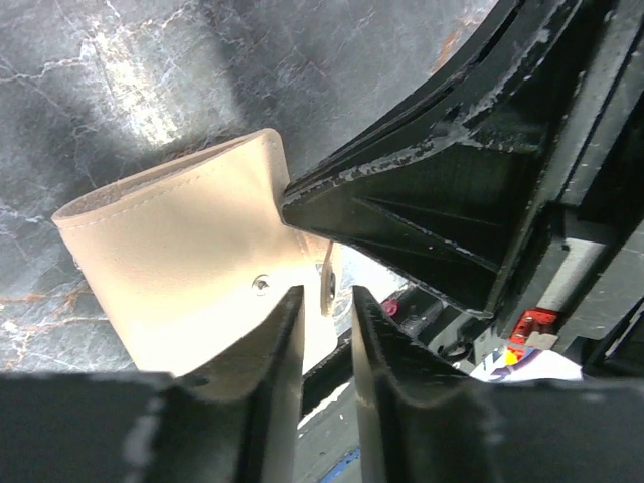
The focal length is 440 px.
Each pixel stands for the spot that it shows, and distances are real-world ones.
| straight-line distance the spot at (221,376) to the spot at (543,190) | 7.6 cm. |
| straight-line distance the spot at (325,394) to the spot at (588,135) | 19.5 cm. |
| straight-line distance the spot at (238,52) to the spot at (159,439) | 13.7 cm. |
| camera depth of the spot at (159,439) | 3.1 cm. |
